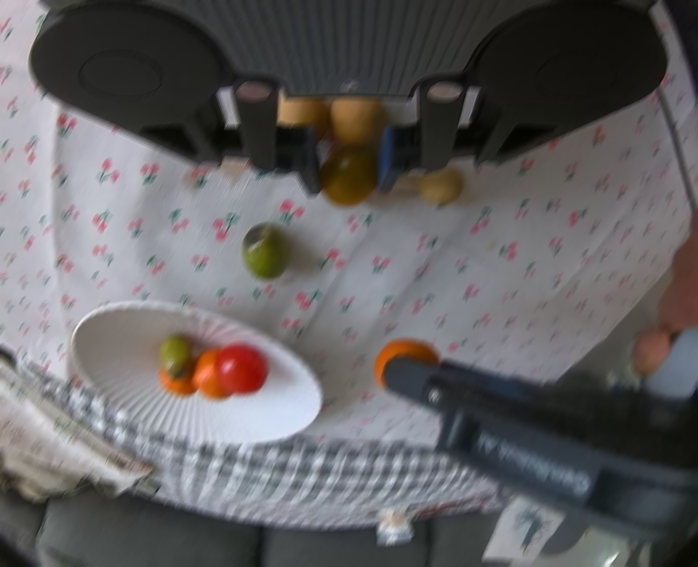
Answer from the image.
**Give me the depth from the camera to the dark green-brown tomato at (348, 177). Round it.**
0.13 metres.

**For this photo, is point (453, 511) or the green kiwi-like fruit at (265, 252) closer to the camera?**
The green kiwi-like fruit at (265, 252).

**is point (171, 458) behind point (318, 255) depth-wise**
Yes.

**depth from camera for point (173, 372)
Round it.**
0.21 metres.

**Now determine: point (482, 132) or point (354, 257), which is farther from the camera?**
Point (354, 257).

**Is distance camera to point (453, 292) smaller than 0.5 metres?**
Yes.

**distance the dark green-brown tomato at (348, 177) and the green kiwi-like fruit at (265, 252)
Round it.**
0.07 metres.

